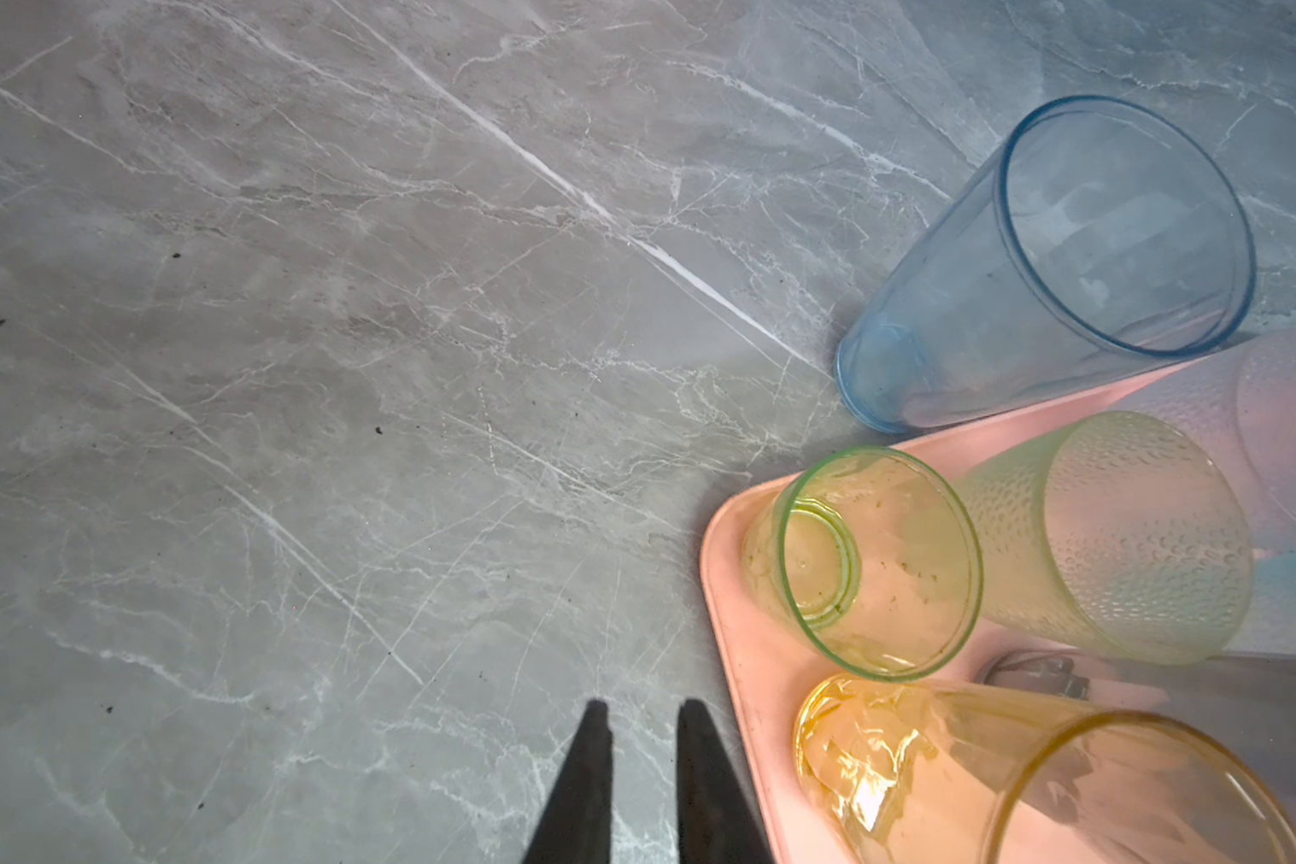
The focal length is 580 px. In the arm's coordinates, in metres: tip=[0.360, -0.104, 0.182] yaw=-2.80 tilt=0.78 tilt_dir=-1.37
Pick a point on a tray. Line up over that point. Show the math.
Tray: pixel (772, 667)
Going straight down, the gripper lands at: (599, 650)
Error right in the picture ≈ 0.078 m
Error up in the picture ≈ -0.008 m
Picture right, in the arm's axes = (cos(yaw), sin(yaw)) = (cos(-2.80), sin(-2.80)) = (-0.942, -0.335)
Picture up, in the arm's axes = (-sin(yaw), cos(yaw)) = (0.335, -0.942)
Move = error right * picture right + error up * picture up = 0.078 * (-0.942, -0.335) + (-0.008) * (0.335, -0.942) = (-0.076, -0.019) m
New position = tip + move = (0.360, -0.104) + (-0.076, -0.019) = (0.284, -0.123) m
Length of the move = sqrt((-0.076)^2 + (-0.019)^2) = 0.078 m
Lined up to begin with (within 0.02 m)? 0.078 >= 0.02, so no
